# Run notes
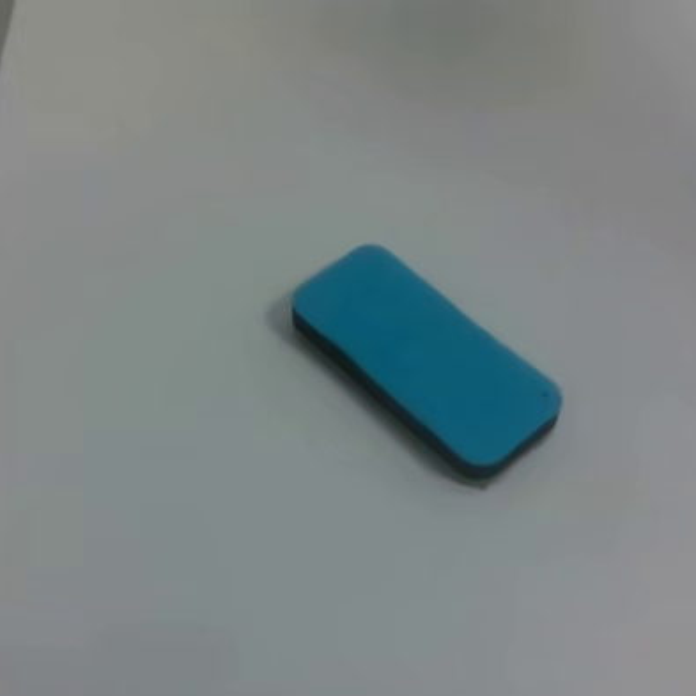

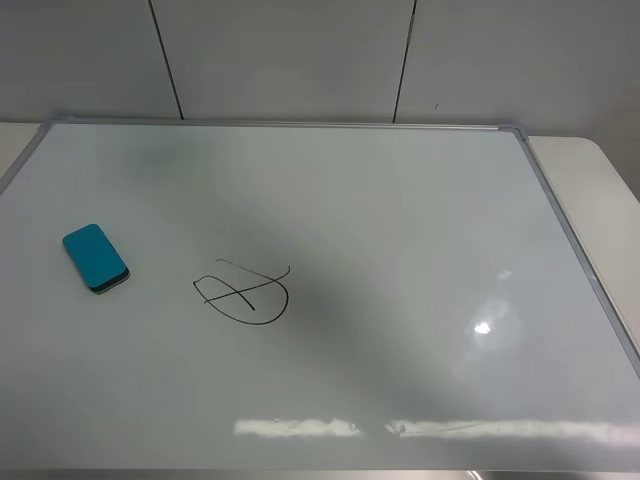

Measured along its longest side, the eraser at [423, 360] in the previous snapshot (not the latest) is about ten centimetres.
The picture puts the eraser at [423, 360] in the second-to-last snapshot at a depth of thirty-nine centimetres.
